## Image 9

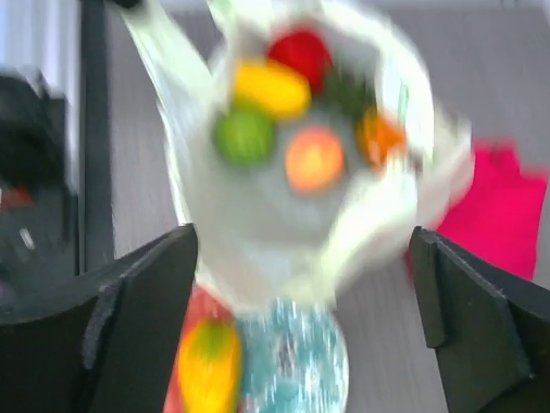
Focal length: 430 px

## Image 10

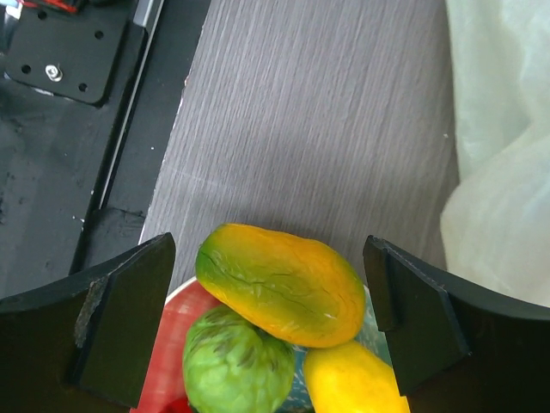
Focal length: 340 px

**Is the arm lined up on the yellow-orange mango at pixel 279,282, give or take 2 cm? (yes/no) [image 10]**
no

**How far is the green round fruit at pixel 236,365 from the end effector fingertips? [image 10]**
8.4 cm

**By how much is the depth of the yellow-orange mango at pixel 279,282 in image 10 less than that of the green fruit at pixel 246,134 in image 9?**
31.9 cm

